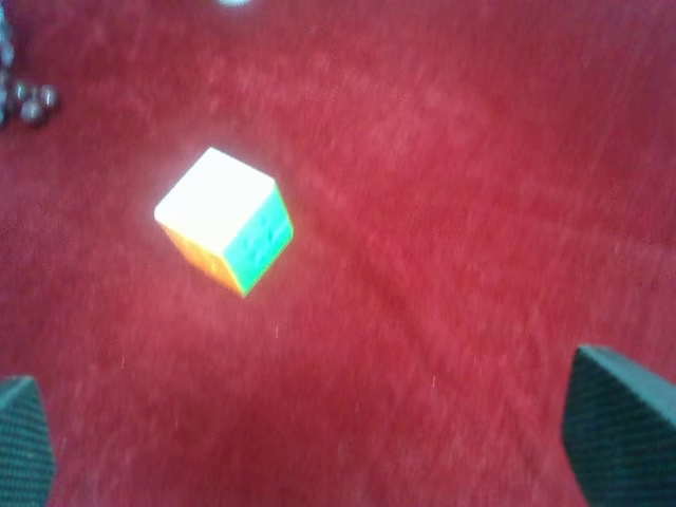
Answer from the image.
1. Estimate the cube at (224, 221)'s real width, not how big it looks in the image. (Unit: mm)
That'd be about 80 mm.
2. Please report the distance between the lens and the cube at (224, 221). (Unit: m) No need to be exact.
I'd estimate 0.39 m.
